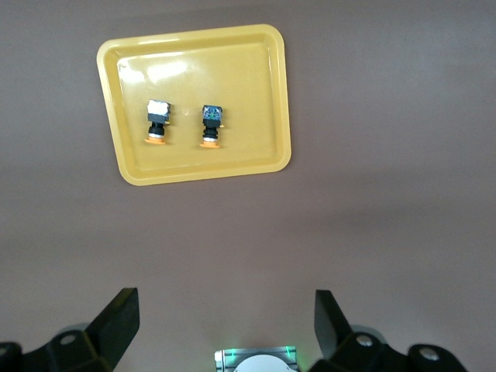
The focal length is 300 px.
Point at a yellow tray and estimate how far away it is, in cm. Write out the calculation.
Location: (231, 67)
Endpoints: (108, 114), (286, 95)
Span in pixels = sqrt((286 - 108)^2 + (114 - 95)^2) = 179 px
Real span ≈ 33.5 cm
Distance from the camera = focal length * real span / span in pixels = 300 * 33.5 / 179 = 56.1 cm
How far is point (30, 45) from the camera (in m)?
0.545
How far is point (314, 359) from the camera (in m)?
0.723
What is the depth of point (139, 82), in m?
0.568
